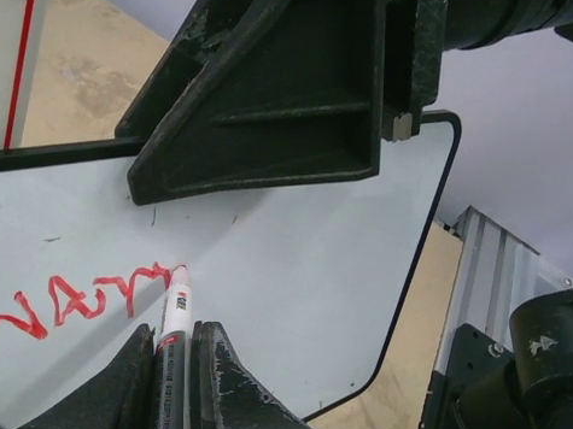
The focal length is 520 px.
* **camera range to pixel (428, 304) (centimetres):** 53.0
* **estimated depth of pixel (94, 354) (centimetres):** 20.0
* **distance from pixel (94, 354) to pixel (288, 82) (centimetres):** 13.1
* **pixel (12, 129) z-depth (centimetres):** 14.8
* **farther one between pixel (348, 319) and pixel (288, 82):** pixel (348, 319)
* **true distance pixel (12, 129) to pixel (515, 287) (centimetres):** 57.6
* **farther-by pixel (515, 287) vs pixel (274, 297) (centimetres):** 34.1
